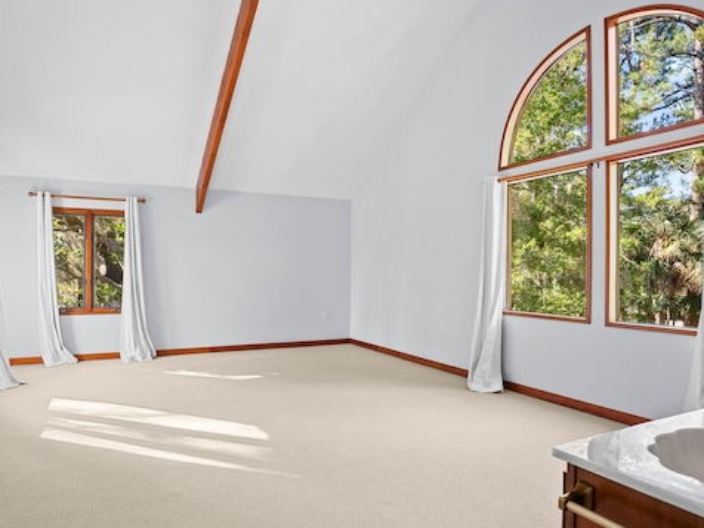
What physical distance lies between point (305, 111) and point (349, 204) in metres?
2.10

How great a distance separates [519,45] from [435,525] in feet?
14.6

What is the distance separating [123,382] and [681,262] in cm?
504

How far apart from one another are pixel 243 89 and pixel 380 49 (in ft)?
5.19

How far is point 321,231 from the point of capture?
26.7 ft

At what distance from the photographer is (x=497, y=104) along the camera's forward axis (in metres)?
5.47

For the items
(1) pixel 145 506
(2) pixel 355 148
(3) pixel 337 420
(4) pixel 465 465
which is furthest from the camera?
(2) pixel 355 148

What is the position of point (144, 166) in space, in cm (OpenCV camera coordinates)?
(-257, -121, 667)

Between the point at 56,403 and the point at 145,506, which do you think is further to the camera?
the point at 56,403

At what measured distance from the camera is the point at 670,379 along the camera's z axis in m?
3.91

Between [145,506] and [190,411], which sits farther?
[190,411]

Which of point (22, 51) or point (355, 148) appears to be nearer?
point (22, 51)

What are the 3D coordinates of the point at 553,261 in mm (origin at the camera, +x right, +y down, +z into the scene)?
(1839, -29, 5048)

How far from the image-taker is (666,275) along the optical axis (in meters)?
4.13

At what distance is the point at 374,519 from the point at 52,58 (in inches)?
201

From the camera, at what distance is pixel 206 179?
6751 millimetres

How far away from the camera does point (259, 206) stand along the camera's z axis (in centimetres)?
767

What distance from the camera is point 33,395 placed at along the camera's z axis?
485 centimetres

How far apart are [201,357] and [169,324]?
0.62 meters

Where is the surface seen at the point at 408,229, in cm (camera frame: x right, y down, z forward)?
(71, -43, 685)

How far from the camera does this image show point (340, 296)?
8282 mm

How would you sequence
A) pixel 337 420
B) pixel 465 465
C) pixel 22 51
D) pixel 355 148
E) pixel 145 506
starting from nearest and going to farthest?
1. pixel 145 506
2. pixel 465 465
3. pixel 337 420
4. pixel 22 51
5. pixel 355 148

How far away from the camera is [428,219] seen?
6.47 meters
